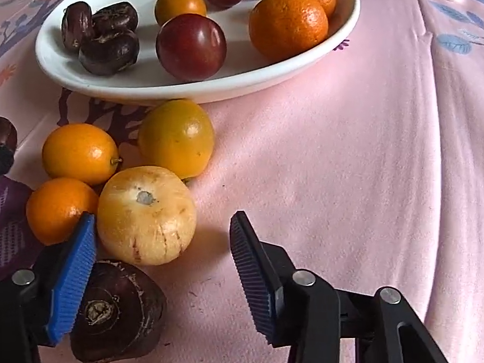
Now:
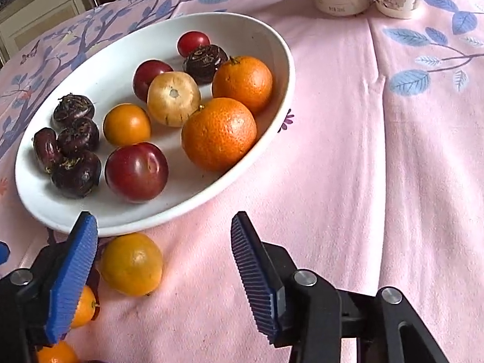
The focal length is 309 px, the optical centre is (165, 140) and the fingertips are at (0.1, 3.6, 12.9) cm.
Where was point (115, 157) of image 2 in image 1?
[173, 25]
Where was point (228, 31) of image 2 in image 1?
out of view
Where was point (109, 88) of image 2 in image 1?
out of view
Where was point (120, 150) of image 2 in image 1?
[179, 18]
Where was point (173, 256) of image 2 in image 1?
[224, 141]
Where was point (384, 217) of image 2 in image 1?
[440, 141]
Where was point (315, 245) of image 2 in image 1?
[379, 153]
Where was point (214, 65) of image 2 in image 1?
out of view
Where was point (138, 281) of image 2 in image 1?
[184, 157]
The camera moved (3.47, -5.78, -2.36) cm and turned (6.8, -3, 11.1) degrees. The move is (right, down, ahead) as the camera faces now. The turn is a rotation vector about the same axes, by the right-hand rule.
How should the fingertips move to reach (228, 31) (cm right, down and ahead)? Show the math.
Same point in image 1: out of view, so can't triangulate
Depth by eye ≈ 28.7 cm
Right of the camera ≈ 6.2 cm
Down from the camera ≈ -10.8 cm
Offset = (right, down, depth) - fingertips = (6.2, -10.8, 28.7) - (0.1, 3.6, 12.9) = (6.1, -14.4, 15.8) cm
Is that point where the fingertips would close? no
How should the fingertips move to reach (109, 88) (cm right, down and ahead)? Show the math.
Same point in image 1: out of view, so can't triangulate
Depth by eye ≈ 33.6 cm
Right of the camera ≈ -6.3 cm
Down from the camera ≈ -5.8 cm
Offset = (right, down, depth) - fingertips = (-6.3, -5.8, 33.6) - (0.1, 3.6, 12.9) = (-6.4, -9.4, 20.7) cm
Is that point where the fingertips would close? no
